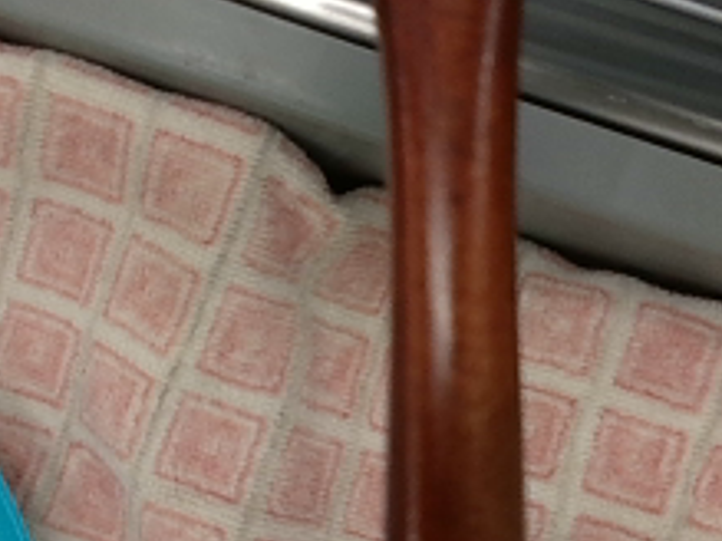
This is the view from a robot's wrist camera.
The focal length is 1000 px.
| sensor-to-spot at pixel (x=453, y=67) distance | 8.7 cm. |
| extra depth of the spot at pixel (x=242, y=107) over the spot at pixel (x=509, y=192) | 9.9 cm. |
| estimated depth of the spot at pixel (x=370, y=489) | 20.3 cm. |
